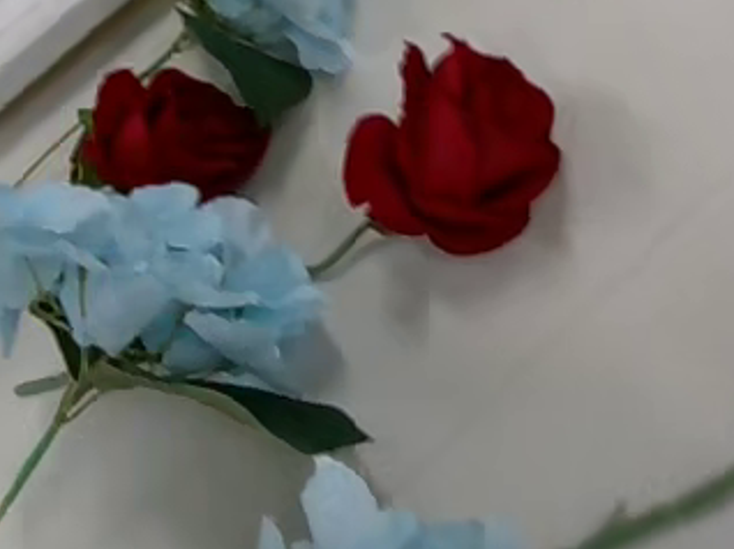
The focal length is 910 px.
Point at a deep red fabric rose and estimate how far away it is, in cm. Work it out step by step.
Location: (467, 153)
Edge pixels: (406, 233), (509, 61)
Size in pixels = √((509 − 406)² + (233 − 61)²) = 200 px
Actual size ≈ 8.4 cm
Depth = focal length × actual size / size in pixels = 910 × 8.4 / 200 = 38.2 cm
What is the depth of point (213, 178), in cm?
44.3
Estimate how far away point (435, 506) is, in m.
0.332
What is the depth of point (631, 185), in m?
0.375
